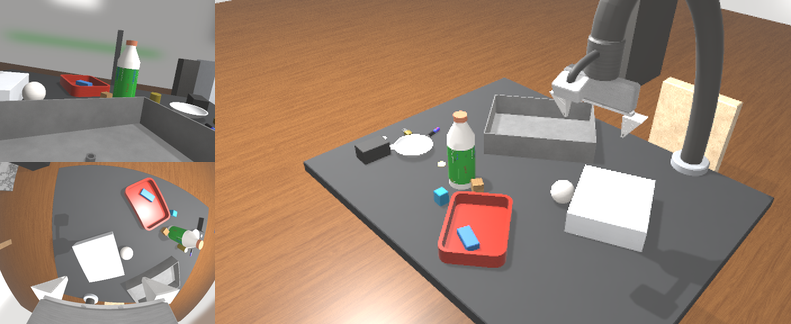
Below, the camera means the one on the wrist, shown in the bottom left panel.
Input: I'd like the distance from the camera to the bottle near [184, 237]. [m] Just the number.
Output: 0.230
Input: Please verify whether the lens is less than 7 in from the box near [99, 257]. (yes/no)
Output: no
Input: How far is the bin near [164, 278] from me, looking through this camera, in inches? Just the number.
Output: 16.7
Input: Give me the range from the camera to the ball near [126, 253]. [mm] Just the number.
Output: 327
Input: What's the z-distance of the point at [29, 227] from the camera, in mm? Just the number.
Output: 1115
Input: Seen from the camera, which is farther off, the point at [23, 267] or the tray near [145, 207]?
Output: point at [23, 267]
